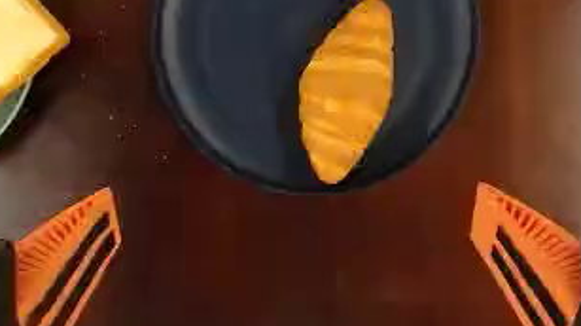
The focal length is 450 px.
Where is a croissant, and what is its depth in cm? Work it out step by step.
Position in the image: (345, 88)
Edges: (346, 16), (346, 175)
Span in pixels = 175 - 16 = 159 px
True span ≈ 12.1 cm
Distance = focal length * true span / span in pixels = 450 * 12.1 / 159 = 34.2 cm
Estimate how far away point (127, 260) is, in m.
0.390
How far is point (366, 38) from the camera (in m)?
0.336
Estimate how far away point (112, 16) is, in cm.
38.5
